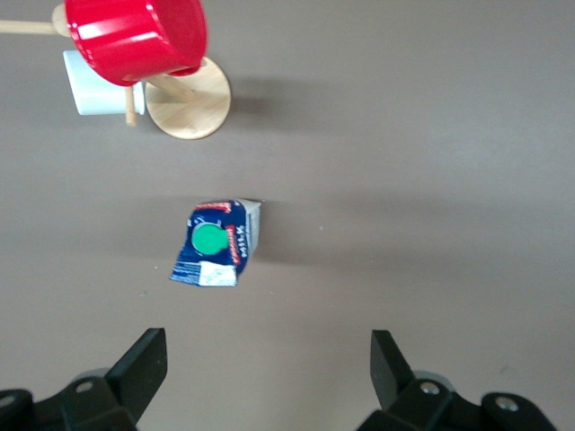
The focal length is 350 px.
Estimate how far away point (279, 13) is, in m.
0.503
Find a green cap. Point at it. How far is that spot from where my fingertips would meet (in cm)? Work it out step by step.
Where the fingertips would meet: at (268, 350), depth ~ 16.4 cm
Green cap: at (208, 237), depth ~ 35.8 cm
Ahead = object depth - fingertip depth = 35.8 - 16.4 = 19.4 cm
Right of the fingertips ~ -7.3 cm
Down from the fingertips ~ -4.4 cm
Straight-line distance = sqrt(ahead**2 + right**2 + down**2) = sqrt(19.4**2 + (-7.3)**2 + (-4.4)**2) = 21.2 cm
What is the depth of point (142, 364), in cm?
12.8
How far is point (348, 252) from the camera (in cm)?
56.2
